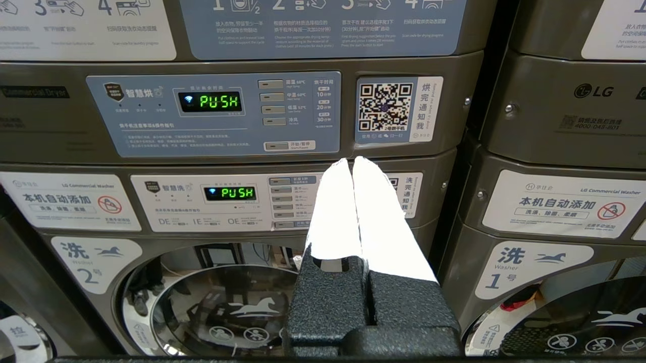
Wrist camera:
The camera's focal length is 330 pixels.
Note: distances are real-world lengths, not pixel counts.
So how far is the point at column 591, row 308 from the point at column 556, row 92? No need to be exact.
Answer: Roughly 48 cm.
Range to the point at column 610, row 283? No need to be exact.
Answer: Roughly 56 cm from the viewpoint.
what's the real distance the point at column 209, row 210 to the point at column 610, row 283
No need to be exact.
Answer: My estimate is 67 cm.
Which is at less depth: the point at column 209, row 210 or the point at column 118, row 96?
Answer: That would be the point at column 118, row 96.
